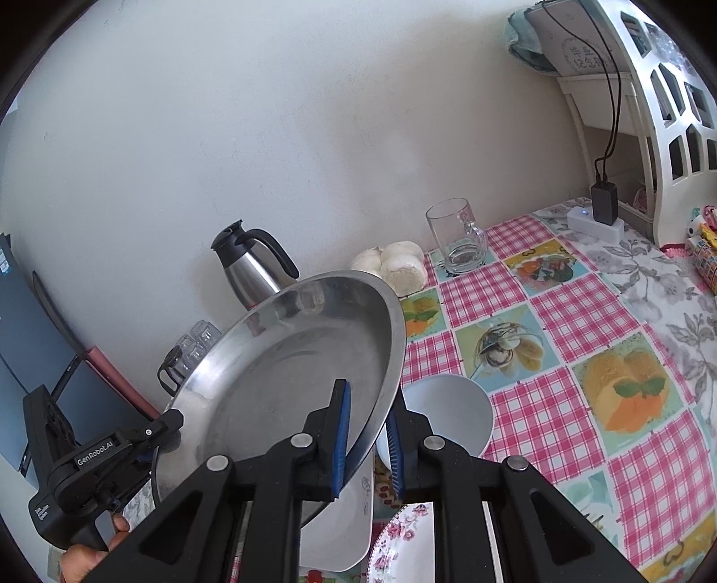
The distance from the camera to point (278, 229) is 24in.
The distance from the camera to point (158, 337) is 35in.
The distance from the camera to point (212, 251) is 26in.
The distance from the camera to point (381, 235) is 24in.
The distance from the camera to point (359, 92) is 16in.
The distance from the camera to point (394, 106) is 17in.
The distance between the lens and point (563, 305) is 12in.
